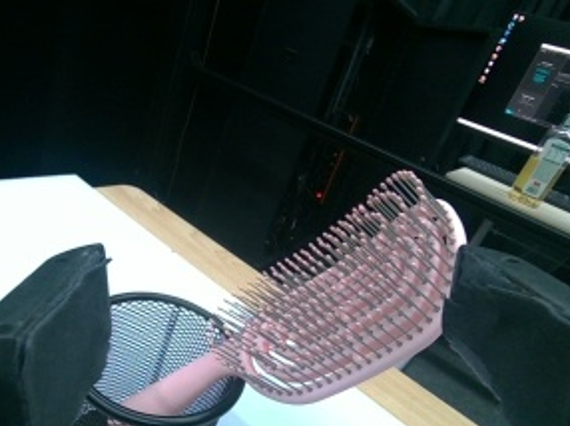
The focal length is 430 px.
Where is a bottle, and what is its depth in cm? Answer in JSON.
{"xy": [559, 144], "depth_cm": 97.1}
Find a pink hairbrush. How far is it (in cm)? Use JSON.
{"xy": [333, 319], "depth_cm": 18.3}
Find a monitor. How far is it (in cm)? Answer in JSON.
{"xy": [559, 64], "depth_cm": 120.0}
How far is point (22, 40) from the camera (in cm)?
105.0
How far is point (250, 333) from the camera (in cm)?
21.0
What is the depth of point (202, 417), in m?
0.184
